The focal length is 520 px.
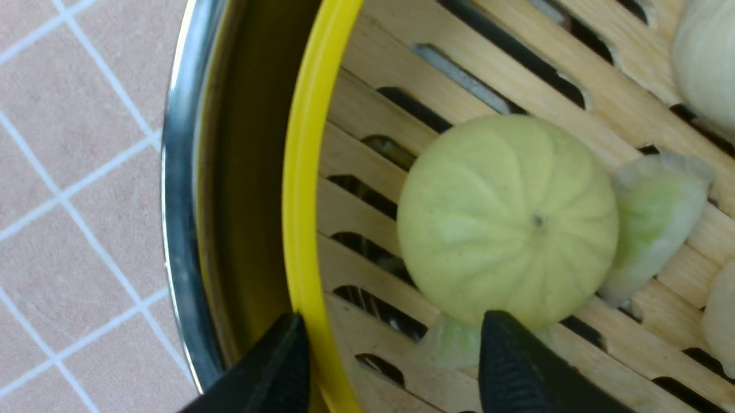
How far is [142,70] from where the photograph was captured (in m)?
0.178

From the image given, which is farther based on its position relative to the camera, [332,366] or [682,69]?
[682,69]

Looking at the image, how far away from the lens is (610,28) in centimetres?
14.4

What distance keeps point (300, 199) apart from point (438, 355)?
2.95 inches

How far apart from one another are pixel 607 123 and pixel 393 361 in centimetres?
9.3

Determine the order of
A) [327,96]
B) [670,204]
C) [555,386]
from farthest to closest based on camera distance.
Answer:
[670,204] → [327,96] → [555,386]

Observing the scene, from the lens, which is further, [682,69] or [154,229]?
[154,229]

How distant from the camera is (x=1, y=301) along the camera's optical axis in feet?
0.619

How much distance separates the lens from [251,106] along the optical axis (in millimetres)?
123

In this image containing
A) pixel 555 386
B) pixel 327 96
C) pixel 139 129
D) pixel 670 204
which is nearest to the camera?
pixel 555 386

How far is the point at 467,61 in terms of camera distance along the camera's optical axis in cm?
14.3

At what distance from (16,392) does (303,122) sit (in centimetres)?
17.3

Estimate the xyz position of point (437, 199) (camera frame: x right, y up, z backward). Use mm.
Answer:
(13, 4, -119)

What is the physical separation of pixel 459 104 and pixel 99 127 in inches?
4.88

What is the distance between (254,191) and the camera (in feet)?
0.425

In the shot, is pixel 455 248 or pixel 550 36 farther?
pixel 550 36

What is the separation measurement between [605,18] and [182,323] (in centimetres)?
13.7

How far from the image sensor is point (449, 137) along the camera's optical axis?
0.418 feet

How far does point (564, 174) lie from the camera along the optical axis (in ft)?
0.387

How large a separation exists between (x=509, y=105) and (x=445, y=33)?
0.089 feet

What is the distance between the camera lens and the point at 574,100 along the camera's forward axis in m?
0.148

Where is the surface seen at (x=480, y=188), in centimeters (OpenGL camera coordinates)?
(2.3, 0.6, -11.6)

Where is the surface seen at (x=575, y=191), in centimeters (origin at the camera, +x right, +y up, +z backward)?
(4.4, 0.6, -11.8)
